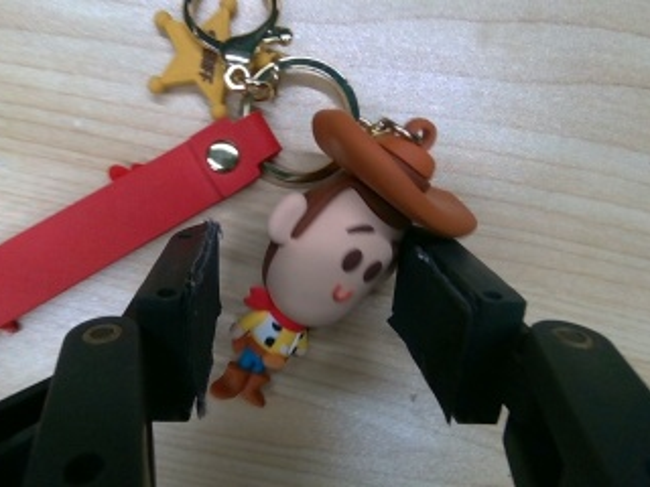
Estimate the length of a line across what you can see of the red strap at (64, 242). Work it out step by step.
True size ≈ 1.6 cm
Opposite edges: (51, 218), (84, 278)
Size in the image = √((84 - 51)² + (278 - 218)²) = 68 px
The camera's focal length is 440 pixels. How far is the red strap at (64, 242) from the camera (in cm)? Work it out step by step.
Distance = focal length · true size / size in the image = 440 · 1.6 / 68 = 10.4 cm
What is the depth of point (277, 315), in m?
0.10
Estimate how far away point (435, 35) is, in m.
0.11
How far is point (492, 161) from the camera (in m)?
0.11
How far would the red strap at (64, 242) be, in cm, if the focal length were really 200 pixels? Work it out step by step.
Distance = focal length · true size / size in the image = 200 · 1.6 / 68 = 4.7 cm
